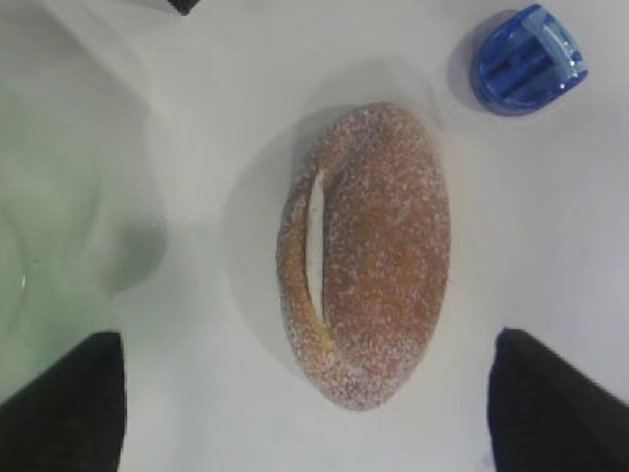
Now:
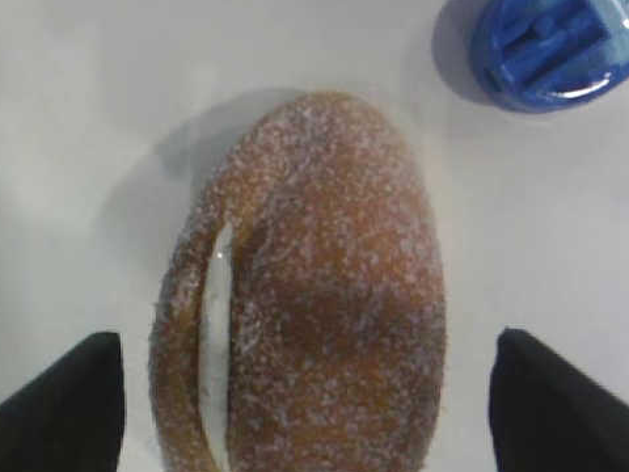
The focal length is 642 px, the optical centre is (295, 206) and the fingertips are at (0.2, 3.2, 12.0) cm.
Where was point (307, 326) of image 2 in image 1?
[367, 223]
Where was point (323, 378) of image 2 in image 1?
[376, 251]
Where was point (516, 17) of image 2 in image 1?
[496, 54]
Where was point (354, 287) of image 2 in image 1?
[393, 201]
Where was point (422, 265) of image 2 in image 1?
[433, 192]
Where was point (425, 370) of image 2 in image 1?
[435, 250]
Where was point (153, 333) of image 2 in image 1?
[280, 233]
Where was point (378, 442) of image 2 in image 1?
[408, 288]
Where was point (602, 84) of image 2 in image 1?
[552, 95]
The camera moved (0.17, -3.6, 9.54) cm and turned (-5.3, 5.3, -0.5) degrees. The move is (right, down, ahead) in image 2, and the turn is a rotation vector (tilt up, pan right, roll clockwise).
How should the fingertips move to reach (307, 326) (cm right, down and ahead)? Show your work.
Same point in image 1: (367, 223)
Lens distortion: small
Corrected for the turn = (367, 223) rotated by (5.3, -5.3, 0.5) degrees = (307, 164)
Disparity in y = 164 − 326 = -162 px
Pixels from centre = 164 − 206 = -42 px
Depth = (focal length × move down − pixels from centre × move ahead) ÷ disparity = (642 × (-3.6) − (-42) × 9.54) ÷ (-162) = (-2311.2 − (-400.68)) ÷ (-162) = -1910.52 ÷ (-162) = 11.8 cm
Right of the camera = (x − centre x) × depth ÷ focal length = (307 − 295) × 11.8 ÷ 642 = 0.2 cm
Down from the camera = (y − centre y) × depth ÷ focal length = (326 − 206) × 11.8 ÷ 642 = 2.2 cm
Offset = (right, down, depth) − fingertips = (0.2, 2.2, 11.8) − (0.2, 3.2, 12.0) = (0.0, -1.0, -0.2) cm
Would the fingertips close on that exact spot? yes
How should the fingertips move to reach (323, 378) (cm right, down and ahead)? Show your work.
Same point in image 1: (376, 251)
Lens distortion: small
Corrected for the turn = (376, 251) rotated by (5.3, -5.3, 0.5) degrees = (316, 192)
Disparity in y = 192 − 378 = -186 px
Pixels from centre = 192 − 206 = -14 px
Depth = (focal length × move down − pixels from centre × move ahead) ÷ disparity = (642 × (-3.6) − (-14) × 9.54) ÷ (-186) = (-2311.2 − (-133.56)) ÷ (-186) = -2177.64 ÷ (-186) = 11.7 cm
Right of the camera = (x − centre x) × depth ÷ focal length = (323 − 295) × 11.7 ÷ 642 = 0.5 cm
Down from the camera = (y − centre y) × depth ÷ focal length = (378 − 206) × 11.7 ÷ 642 = 3.1 cm
Offset = (right, down, depth) − fingertips = (0.5, 3.1, 11.7) − (0.2, 3.2, 12.0) = (0.3, -0.1, -0.3) cm
Would the fingertips close on that exact spot? yes
